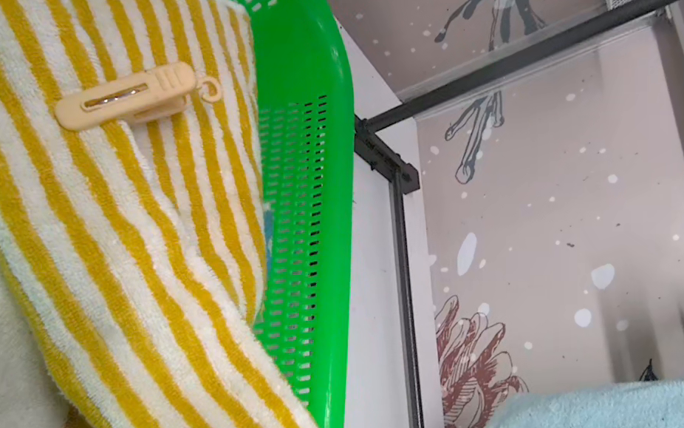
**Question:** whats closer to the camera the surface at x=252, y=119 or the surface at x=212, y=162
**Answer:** The surface at x=212, y=162, it seems.

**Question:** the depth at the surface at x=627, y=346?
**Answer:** Around 59.5 cm.

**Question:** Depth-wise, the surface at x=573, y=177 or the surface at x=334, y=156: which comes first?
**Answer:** The surface at x=334, y=156 is closer to the camera.

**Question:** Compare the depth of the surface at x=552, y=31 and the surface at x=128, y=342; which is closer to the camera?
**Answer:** The surface at x=128, y=342 is nearer.

